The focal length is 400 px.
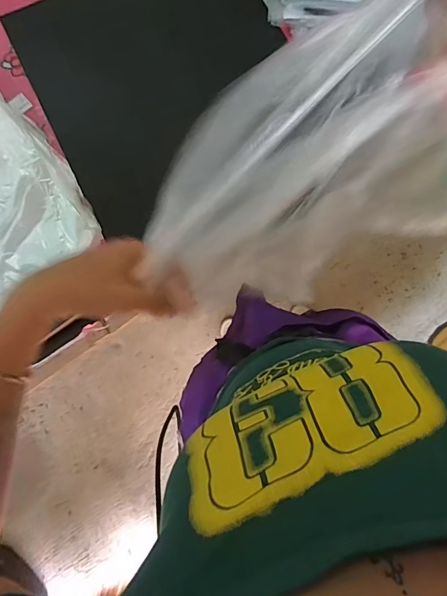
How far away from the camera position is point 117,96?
1.904ft

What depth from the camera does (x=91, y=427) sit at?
148.3cm

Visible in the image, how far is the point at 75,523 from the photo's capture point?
1.49 meters

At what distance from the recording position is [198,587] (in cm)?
19.8

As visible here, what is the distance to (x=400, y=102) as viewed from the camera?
0.868 ft

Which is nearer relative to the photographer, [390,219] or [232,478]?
[232,478]

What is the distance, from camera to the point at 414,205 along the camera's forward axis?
0.34m

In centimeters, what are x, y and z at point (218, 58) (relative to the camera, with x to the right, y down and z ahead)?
(-0.8, -36.1, 56.3)

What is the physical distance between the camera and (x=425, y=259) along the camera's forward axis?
1.43m

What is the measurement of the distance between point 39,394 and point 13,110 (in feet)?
3.71

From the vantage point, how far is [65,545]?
4.841 feet

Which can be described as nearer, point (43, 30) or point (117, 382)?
point (43, 30)

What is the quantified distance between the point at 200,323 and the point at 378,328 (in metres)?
0.95

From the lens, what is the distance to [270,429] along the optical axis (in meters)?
0.26

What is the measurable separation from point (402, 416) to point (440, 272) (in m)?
1.42

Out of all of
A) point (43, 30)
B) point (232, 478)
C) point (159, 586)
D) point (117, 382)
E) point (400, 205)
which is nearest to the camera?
point (159, 586)

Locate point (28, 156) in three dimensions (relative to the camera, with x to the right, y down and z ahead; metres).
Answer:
(-0.272, -0.202, 0.565)

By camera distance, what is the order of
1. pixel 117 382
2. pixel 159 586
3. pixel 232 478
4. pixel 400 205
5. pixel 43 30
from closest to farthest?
pixel 159 586
pixel 232 478
pixel 400 205
pixel 43 30
pixel 117 382

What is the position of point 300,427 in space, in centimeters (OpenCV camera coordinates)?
(4.8, 7.7, 25.0)

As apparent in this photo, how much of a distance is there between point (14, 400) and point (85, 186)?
34.1 centimetres

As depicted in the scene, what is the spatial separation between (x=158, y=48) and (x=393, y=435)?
59.6 centimetres

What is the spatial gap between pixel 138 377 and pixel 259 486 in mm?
1292

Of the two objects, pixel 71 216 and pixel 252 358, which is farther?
pixel 71 216
